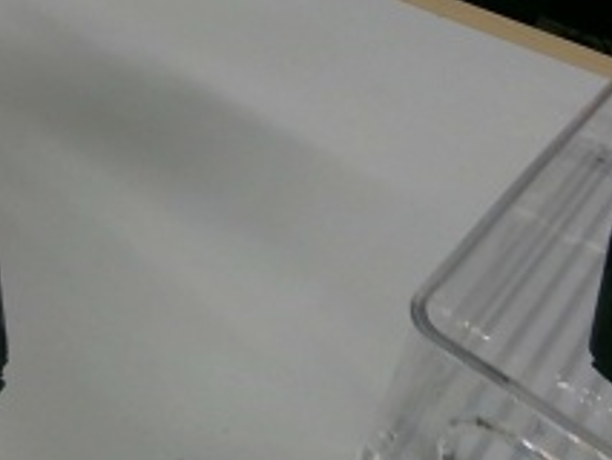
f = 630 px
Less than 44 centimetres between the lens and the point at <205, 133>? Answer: Yes.
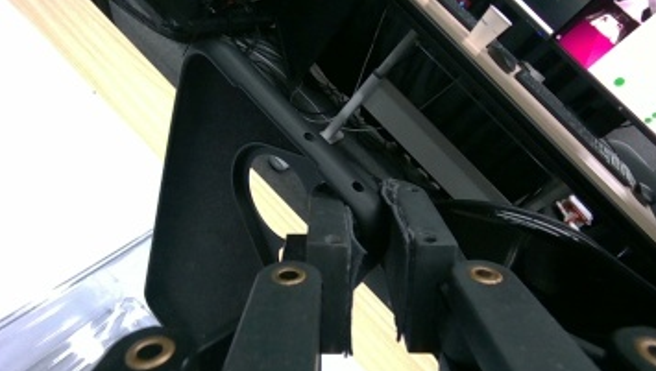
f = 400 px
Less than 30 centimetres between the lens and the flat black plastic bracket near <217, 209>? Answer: Yes.
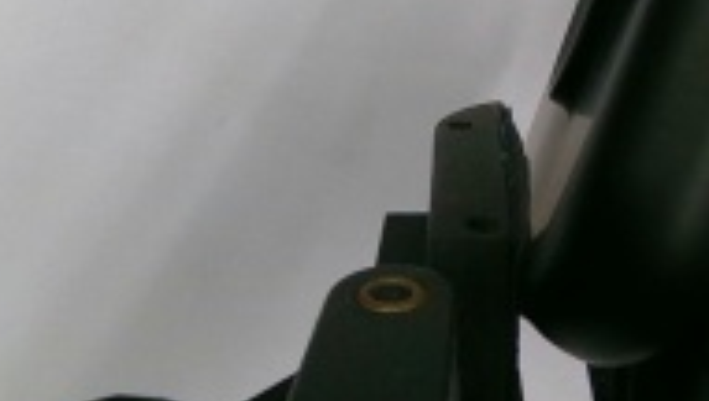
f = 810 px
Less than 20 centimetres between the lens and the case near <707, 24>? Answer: Yes.
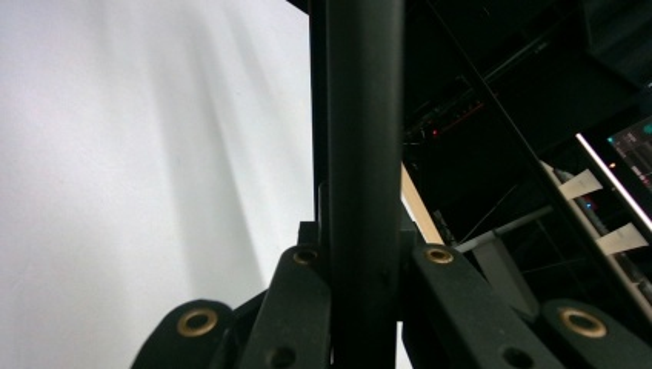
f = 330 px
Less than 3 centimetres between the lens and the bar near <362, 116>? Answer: No.
